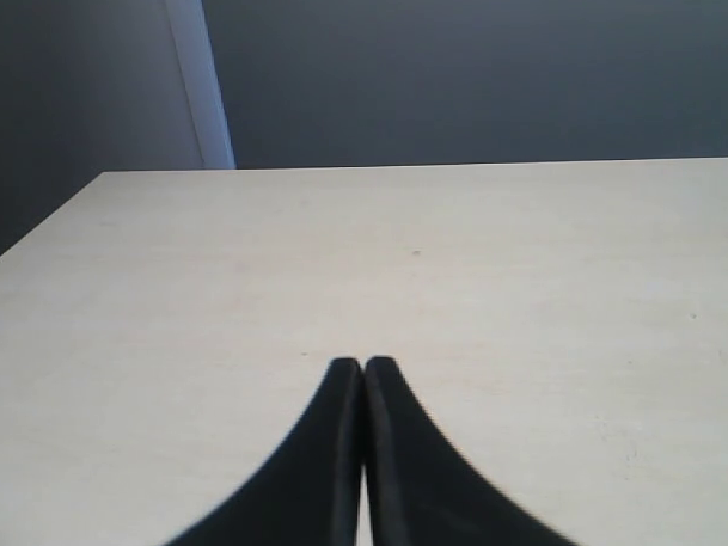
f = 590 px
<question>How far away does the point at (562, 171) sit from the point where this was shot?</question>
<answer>654 mm.</answer>
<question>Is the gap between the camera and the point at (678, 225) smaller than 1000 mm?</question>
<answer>Yes.</answer>
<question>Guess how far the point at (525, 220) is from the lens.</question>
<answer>566 mm.</answer>
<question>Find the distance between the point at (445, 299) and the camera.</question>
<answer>468 mm.</answer>
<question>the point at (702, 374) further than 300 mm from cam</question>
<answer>Yes.</answer>
